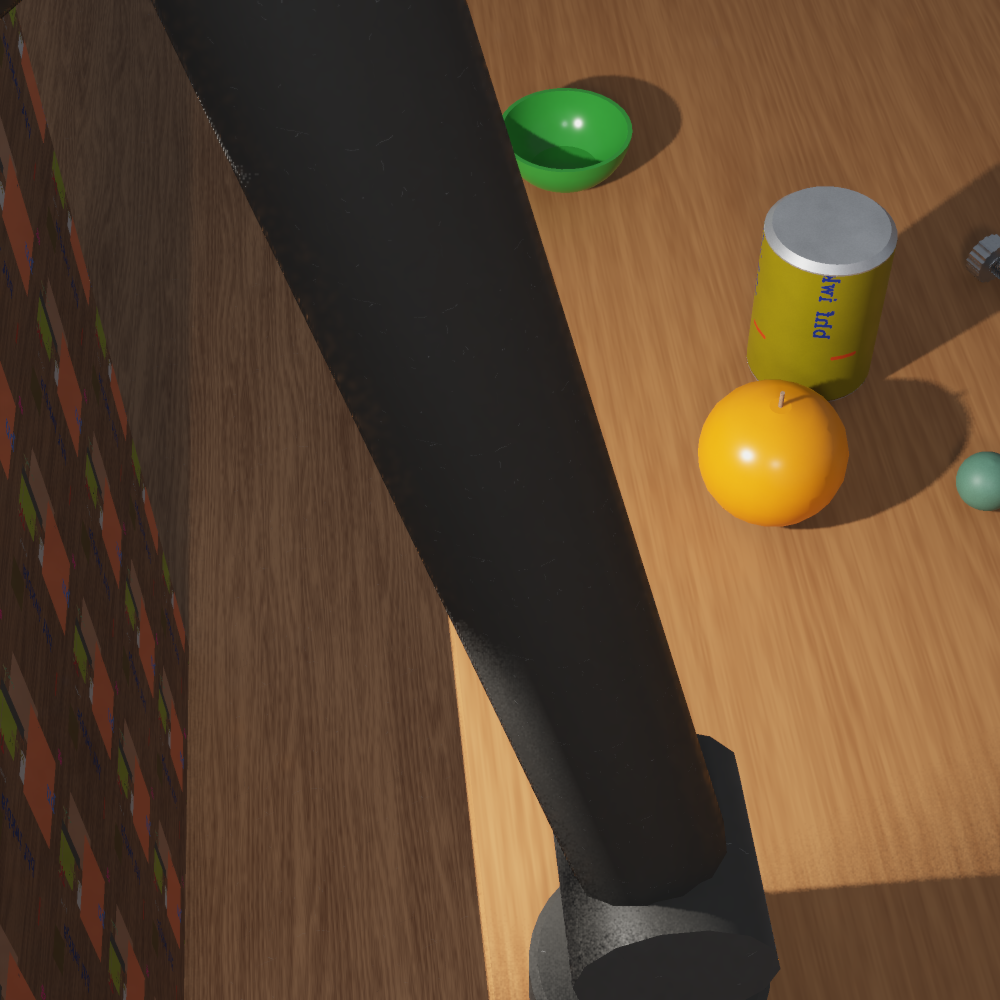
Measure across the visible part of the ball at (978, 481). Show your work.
True size ≈ 3.2 cm
Opposite edges: (978, 452), (978, 509)
Size in the image = 509 − 452 = 57 px
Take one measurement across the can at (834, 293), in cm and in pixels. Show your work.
True size ≈ 7.2 cm
Opposite edges: (757, 277), (882, 304)
Size in the image = √((882 − 757)² + (304 − 277)²) = 128 px
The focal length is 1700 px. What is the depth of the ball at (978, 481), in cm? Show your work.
Depth = focal length × true size / size in the image = 1700 × 3.2 / 57 = 95.4 cm
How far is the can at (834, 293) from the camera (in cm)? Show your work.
Depth = focal length × true size / size in the image = 1700 × 7.2 / 128 = 95.6 cm
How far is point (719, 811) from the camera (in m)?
0.658
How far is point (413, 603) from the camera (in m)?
2.031
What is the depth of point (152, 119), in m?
2.637
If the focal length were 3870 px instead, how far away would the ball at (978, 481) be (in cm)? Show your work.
Depth = focal length × true size / size in the image = 3870 × 3.2 / 57 = 217.3 cm
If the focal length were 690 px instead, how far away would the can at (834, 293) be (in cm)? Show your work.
Depth = focal length × true size / size in the image = 690 × 7.2 / 128 = 38.8 cm
